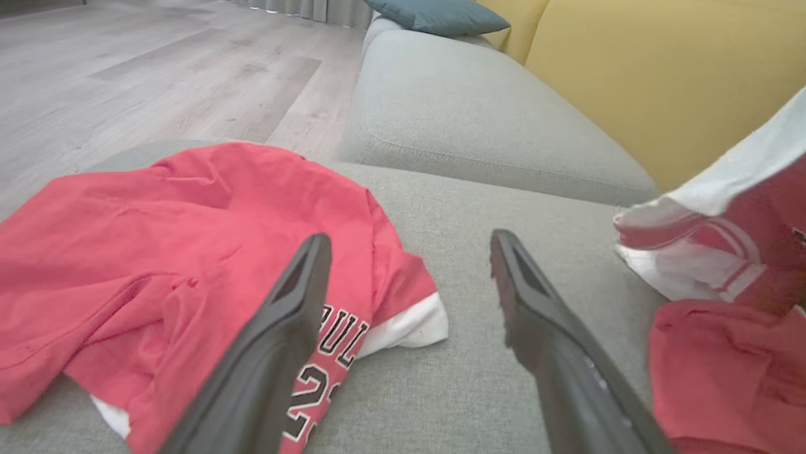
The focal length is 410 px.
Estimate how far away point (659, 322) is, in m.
0.275
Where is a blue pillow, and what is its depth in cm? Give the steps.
Position in the image: (435, 12)
Endpoints: (370, 6), (503, 18)
Span in the image = sqrt((503 - 370)**2 + (18 - 6)**2) = 134 px
Physical span ~ 56.5 cm
Depth = focal length * physical span / span in the image = 410 * 56.5 / 134 = 172.9 cm
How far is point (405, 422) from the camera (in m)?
0.200
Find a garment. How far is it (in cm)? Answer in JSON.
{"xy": [107, 289], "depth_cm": 20.3}
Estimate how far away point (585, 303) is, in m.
0.297
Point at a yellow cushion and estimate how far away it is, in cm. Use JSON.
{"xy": [678, 60], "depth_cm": 77.3}
